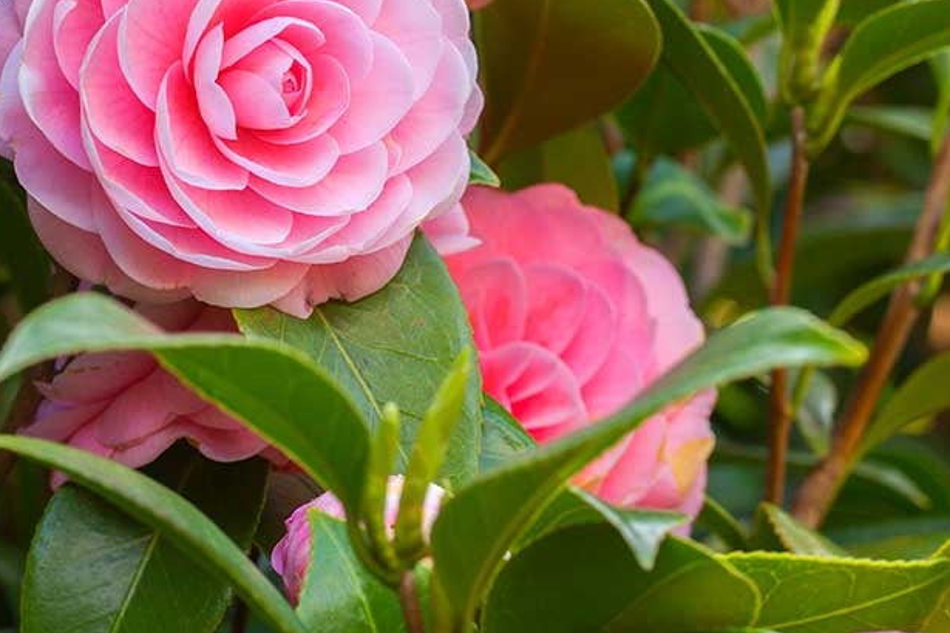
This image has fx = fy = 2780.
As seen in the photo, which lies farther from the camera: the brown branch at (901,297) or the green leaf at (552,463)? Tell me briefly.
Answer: The brown branch, by depth.
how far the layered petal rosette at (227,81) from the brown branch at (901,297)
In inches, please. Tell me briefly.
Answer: I get 8.5 inches.
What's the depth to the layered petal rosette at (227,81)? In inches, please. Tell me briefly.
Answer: Approximately 19.0 inches.
